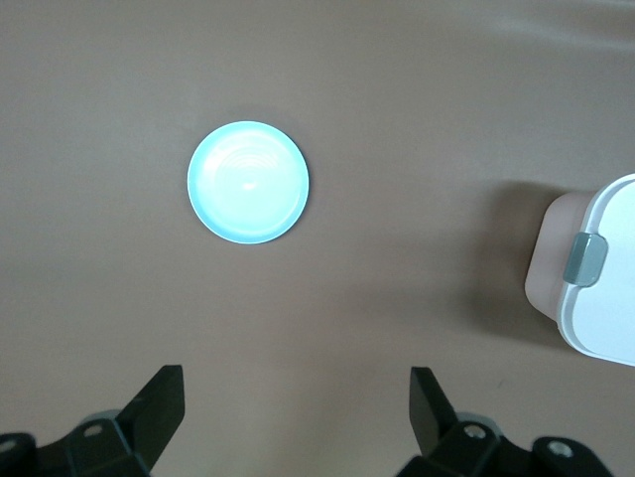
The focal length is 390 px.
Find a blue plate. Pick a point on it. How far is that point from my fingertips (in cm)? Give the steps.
Where the fingertips would meet: pixel (296, 388), depth ≈ 16.4 cm
Blue plate: pixel (248, 174), depth ≈ 59.2 cm
Forward = object depth - fingertip depth = 59.2 - 16.4 = 42.8 cm
Right of the fingertips ≈ -10.1 cm
Down from the fingertips ≈ -16.7 cm
Distance = √(forward² + right² + down²) = √(42.8² + (-10.1)² + (-16.7)²) = 47.0 cm
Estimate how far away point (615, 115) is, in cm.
59.1
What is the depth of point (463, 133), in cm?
59.3
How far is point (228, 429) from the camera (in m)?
0.66
